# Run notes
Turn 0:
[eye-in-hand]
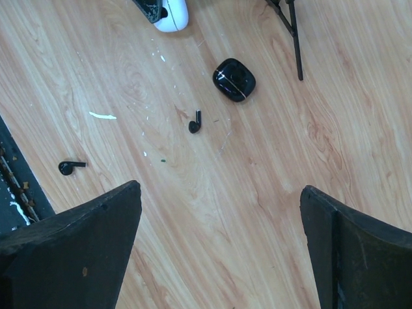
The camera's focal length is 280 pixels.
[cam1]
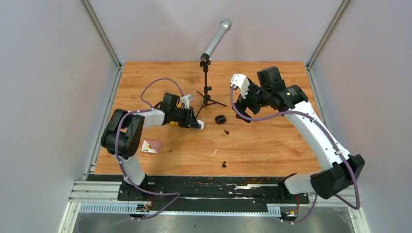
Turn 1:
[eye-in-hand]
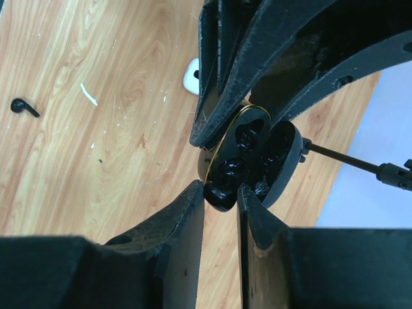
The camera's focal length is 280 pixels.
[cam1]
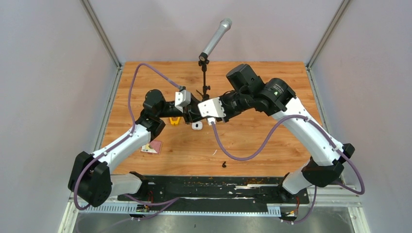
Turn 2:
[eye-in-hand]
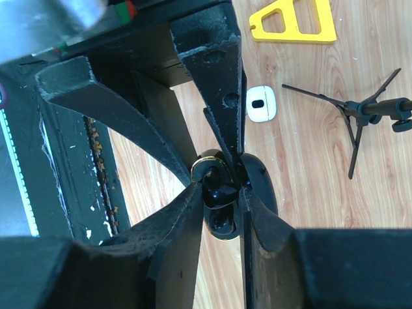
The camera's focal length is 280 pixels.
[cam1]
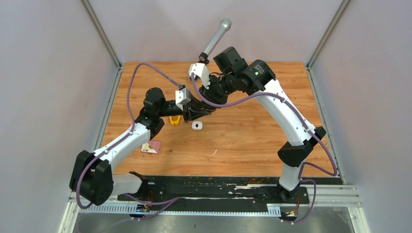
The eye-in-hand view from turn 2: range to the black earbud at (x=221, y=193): 14 centimeters
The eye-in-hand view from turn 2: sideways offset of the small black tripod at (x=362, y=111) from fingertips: right 18 centimeters
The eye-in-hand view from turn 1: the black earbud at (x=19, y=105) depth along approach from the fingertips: 18 centimeters
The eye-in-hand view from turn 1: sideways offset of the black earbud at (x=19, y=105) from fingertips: left 25 centimeters
